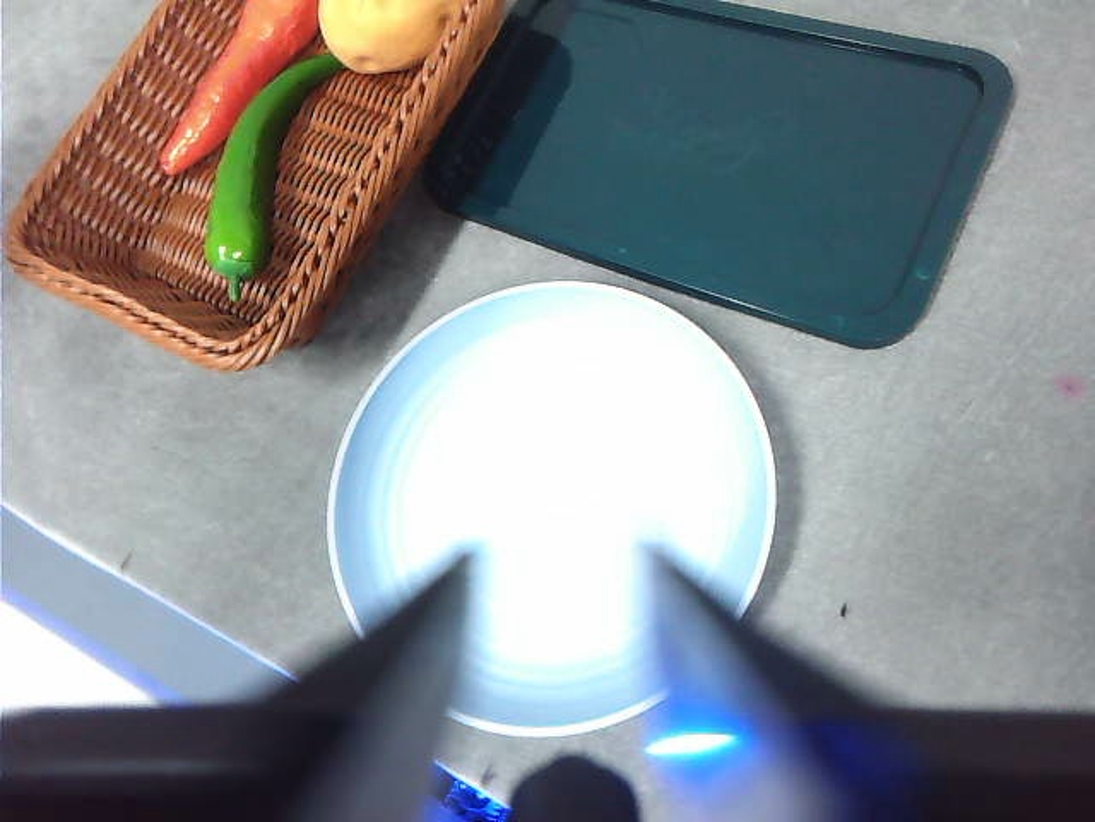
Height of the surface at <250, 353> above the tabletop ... 2 in
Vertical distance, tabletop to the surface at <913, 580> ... 0 in
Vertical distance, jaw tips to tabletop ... 9 in
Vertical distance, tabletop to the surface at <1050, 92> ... 0 in
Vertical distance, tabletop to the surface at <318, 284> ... 2 in
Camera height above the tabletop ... 13 in
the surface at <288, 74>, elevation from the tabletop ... 1 in
